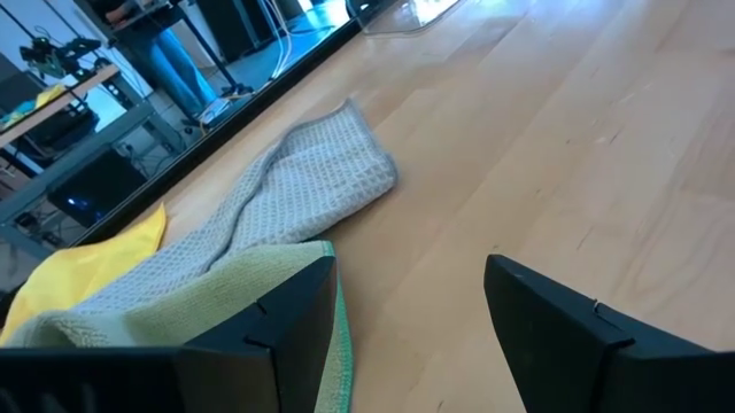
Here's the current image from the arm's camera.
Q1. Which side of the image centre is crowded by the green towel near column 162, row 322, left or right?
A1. Left

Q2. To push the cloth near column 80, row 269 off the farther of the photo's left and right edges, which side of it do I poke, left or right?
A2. Left

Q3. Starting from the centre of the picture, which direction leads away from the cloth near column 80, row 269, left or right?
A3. Right

